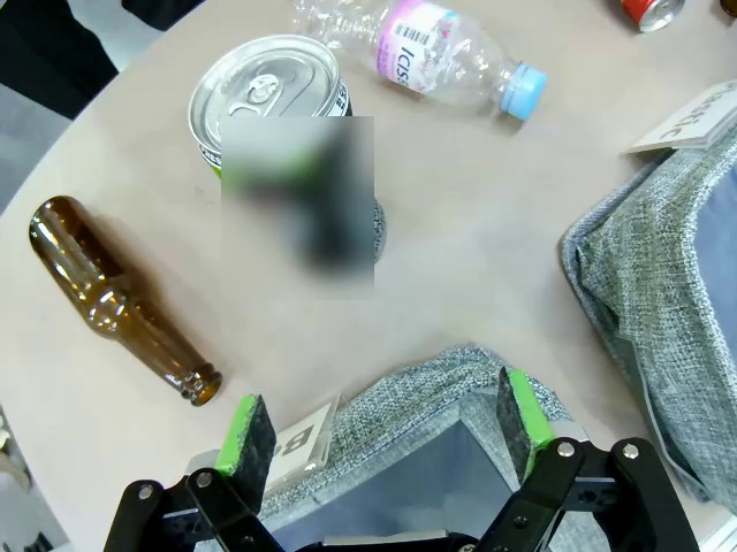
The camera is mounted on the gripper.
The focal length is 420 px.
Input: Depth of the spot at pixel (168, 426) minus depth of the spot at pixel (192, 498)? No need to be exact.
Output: about 0.17m
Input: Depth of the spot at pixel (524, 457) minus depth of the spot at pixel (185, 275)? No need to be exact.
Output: about -0.16m
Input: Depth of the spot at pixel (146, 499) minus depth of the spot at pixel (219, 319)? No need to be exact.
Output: about -0.18m
